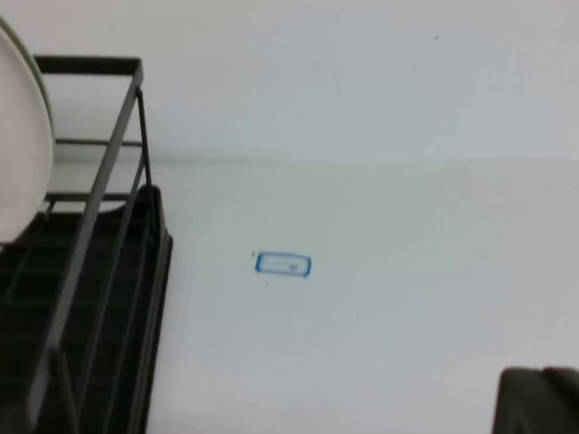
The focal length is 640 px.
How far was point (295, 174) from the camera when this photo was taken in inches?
20.65

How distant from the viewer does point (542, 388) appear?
10.3 centimetres

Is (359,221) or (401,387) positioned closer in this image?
(401,387)

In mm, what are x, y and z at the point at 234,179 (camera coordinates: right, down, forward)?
(-44, -30, 513)

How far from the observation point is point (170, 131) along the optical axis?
554 mm

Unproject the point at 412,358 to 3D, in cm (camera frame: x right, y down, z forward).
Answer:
(7.1, 8.1, 36.3)

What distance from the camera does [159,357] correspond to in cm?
35.1

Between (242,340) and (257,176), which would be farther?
(257,176)

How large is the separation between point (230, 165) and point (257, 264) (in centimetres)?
13.1

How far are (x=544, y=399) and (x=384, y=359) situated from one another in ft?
0.880

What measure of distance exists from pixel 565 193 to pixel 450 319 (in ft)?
0.658

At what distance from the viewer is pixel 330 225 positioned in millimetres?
467

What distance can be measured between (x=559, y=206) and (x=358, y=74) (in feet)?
0.632

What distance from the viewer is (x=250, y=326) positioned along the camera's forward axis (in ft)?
1.237

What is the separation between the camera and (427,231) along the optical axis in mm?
469

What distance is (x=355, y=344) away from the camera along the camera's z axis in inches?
14.57

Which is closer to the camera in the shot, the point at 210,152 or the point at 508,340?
the point at 508,340

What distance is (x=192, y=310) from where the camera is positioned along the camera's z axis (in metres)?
0.386

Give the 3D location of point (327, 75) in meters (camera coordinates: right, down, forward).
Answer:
(0.031, -0.117, 0.535)

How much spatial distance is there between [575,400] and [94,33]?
1.631ft

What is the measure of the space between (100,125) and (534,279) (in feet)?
1.207
